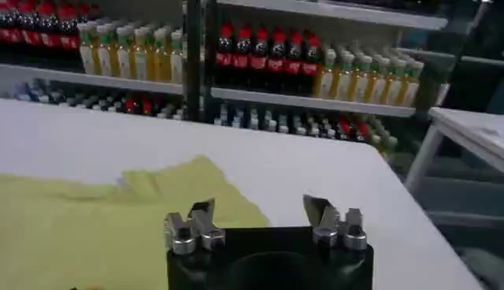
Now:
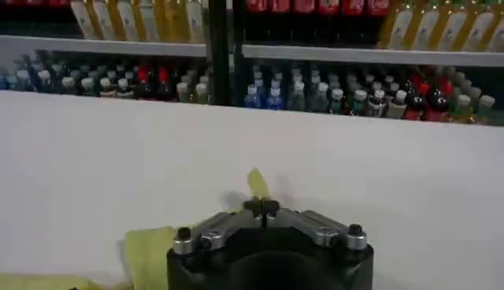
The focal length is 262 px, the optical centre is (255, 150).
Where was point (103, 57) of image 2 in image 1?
[96, 90]
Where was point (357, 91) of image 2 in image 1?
[299, 128]
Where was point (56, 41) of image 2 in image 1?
[62, 74]
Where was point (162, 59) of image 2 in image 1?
[146, 94]
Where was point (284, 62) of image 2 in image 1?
[245, 104]
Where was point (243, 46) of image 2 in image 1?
[212, 89]
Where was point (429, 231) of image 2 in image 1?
[286, 181]
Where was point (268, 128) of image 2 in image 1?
[215, 135]
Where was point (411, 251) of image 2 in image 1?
[273, 187]
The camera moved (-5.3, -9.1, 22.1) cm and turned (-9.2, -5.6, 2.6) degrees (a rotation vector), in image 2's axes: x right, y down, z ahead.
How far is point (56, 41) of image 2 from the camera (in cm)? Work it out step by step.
Same point in image 1: (62, 74)
Lens distortion: small
Without the rotation = (62, 74) rotated by (9.2, 5.6, -2.6) degrees = (85, 41)
Parallax in x = 85 - 56 = 29 px
Pixels from centre = 85 - 255 = -170 px
Depth = (focal length * move right - pixels from centre * move ahead) / parallax = (262 * (-5.3) - (-170) * 22.1) / 29 = (-1388.6 - (-3757)) / 29 = 2368.4 / 29 = 81.7 cm
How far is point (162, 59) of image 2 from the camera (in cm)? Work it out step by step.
Same point in image 1: (146, 94)
Lens distortion: small
Without the rotation = (146, 94) rotated by (9.2, 5.6, -2.6) degrees = (167, 56)
Parallax in x = 167 - 162 = 5 px, too small to triangulate
Estimated depth: about 101.6 cm
